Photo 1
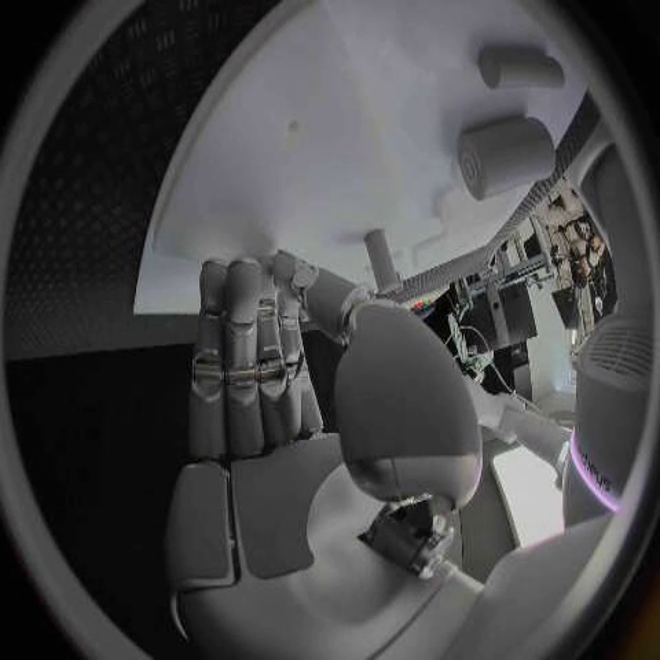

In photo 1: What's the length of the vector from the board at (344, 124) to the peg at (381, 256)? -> Approximately 3 inches
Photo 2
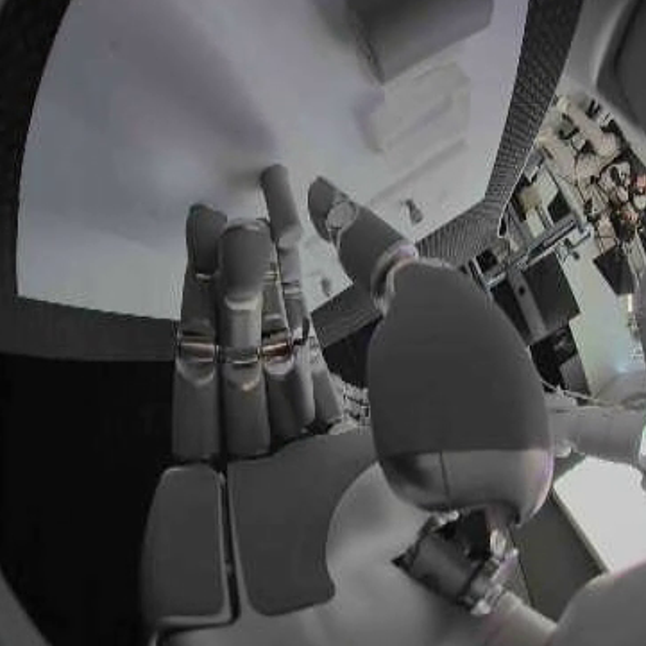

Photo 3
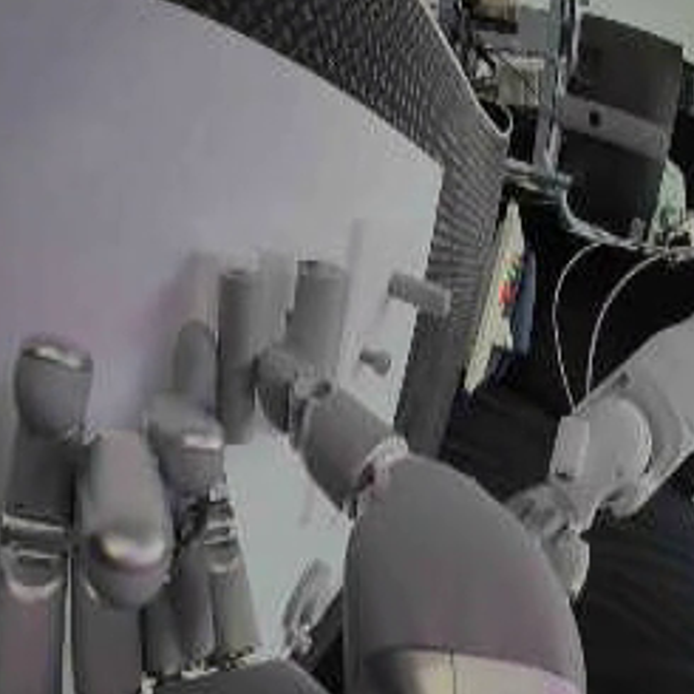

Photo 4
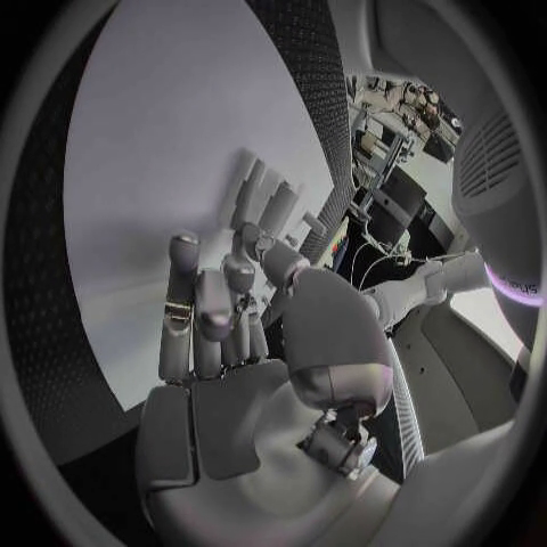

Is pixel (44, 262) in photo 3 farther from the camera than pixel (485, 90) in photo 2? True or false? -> False
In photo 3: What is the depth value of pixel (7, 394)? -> Approximately 3 inches
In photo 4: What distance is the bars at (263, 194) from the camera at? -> Approximately 5 inches
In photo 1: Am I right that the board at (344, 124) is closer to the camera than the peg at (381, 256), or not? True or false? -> True
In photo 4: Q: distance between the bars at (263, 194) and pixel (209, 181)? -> Approximately 2 inches
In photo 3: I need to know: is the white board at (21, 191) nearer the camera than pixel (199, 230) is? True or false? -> True
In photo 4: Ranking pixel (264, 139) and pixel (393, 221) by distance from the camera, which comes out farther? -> Pixel (393, 221)
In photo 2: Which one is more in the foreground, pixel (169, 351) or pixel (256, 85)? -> Pixel (256, 85)
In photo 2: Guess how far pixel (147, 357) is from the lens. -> Approximately 12 inches
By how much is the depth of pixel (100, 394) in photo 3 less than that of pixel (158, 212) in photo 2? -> 1 inch
